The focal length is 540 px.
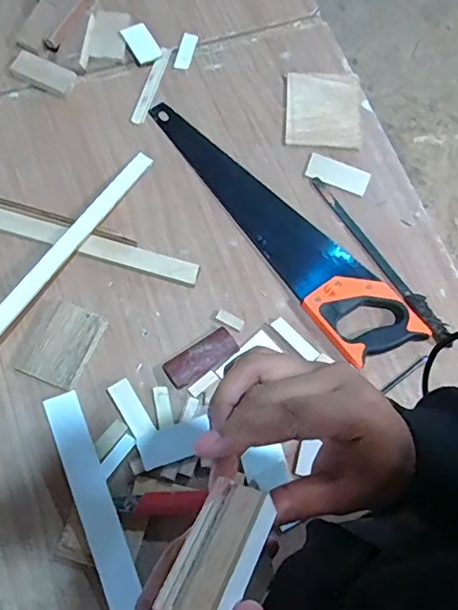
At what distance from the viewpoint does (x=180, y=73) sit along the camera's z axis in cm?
91.4

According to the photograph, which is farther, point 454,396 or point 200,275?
point 200,275

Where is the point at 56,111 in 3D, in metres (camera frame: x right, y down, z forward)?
(-0.268, -0.294, 0.875)

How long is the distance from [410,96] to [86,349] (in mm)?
1630

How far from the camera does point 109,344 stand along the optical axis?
2.368 feet

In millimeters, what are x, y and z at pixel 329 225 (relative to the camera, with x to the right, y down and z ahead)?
(147, -112, 814)

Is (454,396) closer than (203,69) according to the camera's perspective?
Yes

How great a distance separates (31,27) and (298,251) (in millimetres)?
571

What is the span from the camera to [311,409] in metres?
0.249

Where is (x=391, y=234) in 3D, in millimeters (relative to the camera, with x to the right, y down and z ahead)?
(240, -100, 818)

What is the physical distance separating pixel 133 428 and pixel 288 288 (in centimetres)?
28.8

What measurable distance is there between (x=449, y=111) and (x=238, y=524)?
1909 mm

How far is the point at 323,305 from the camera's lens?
2.451 ft

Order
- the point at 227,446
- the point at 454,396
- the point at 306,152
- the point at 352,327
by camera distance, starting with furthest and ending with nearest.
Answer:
the point at 306,152 > the point at 352,327 > the point at 454,396 > the point at 227,446

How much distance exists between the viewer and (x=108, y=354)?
0.718 metres

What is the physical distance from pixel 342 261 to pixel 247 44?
419 mm

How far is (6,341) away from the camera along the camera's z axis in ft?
2.373

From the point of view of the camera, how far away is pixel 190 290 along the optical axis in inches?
29.98

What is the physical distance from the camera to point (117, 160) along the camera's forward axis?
844mm

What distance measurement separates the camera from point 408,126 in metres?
1.819

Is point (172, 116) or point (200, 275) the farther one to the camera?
point (172, 116)

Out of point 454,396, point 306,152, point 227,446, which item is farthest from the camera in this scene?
point 306,152

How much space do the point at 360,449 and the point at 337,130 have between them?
70.8cm
